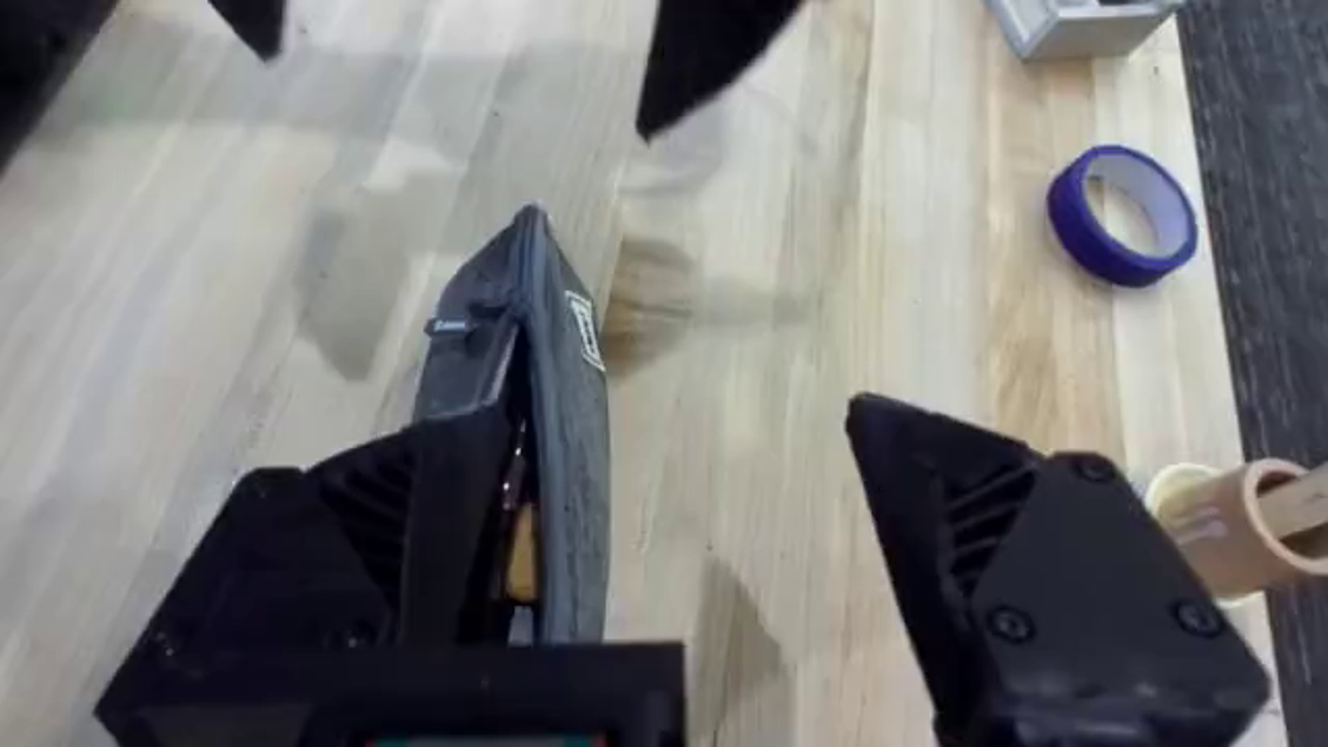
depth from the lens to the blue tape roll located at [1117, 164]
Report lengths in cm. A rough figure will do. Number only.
52
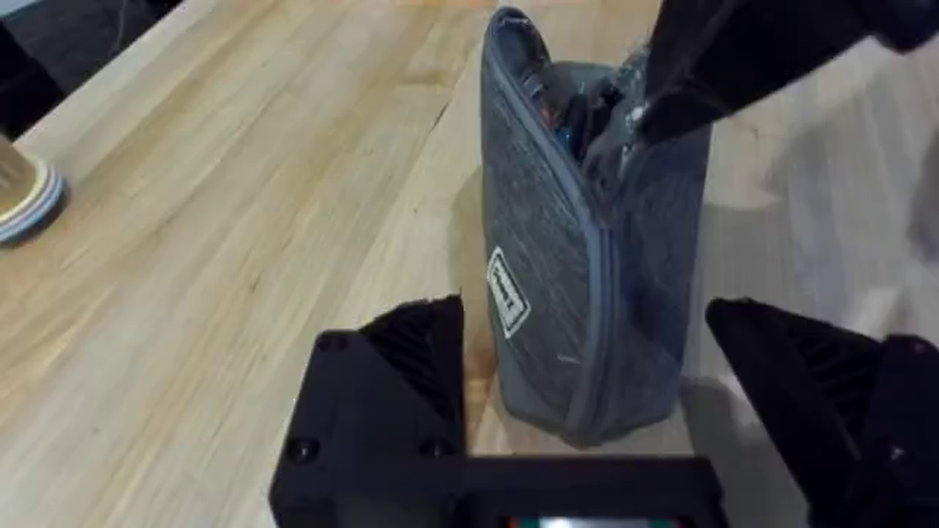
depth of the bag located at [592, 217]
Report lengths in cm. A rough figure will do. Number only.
19
